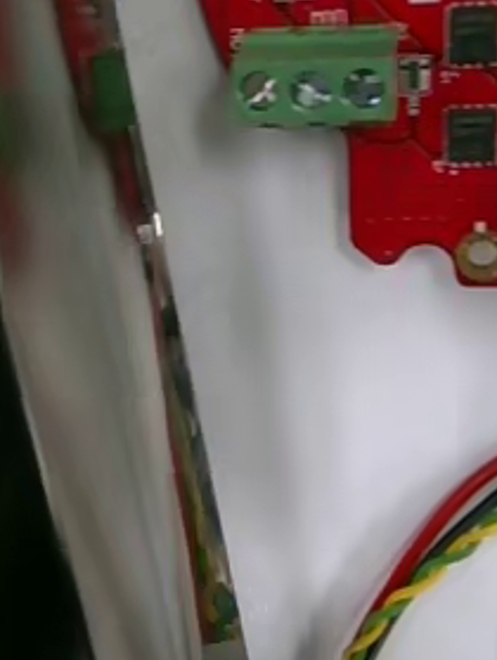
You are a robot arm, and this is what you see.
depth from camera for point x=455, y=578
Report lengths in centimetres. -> 12.8 centimetres.
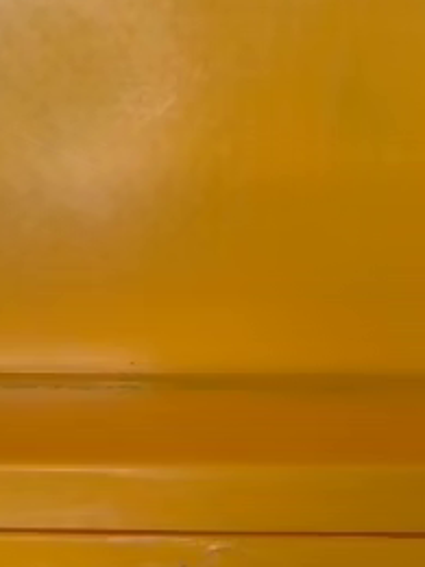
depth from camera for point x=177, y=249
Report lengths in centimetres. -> 23.4 centimetres.
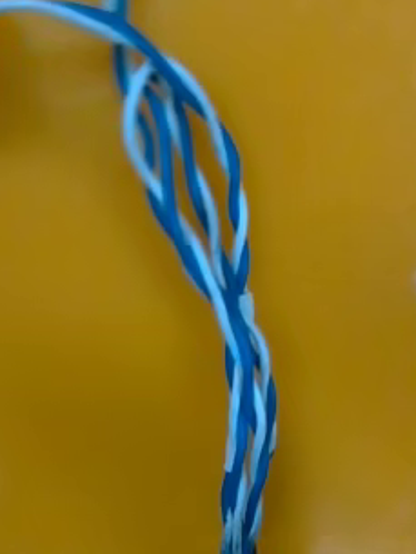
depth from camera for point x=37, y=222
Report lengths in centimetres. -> 8.8 centimetres.
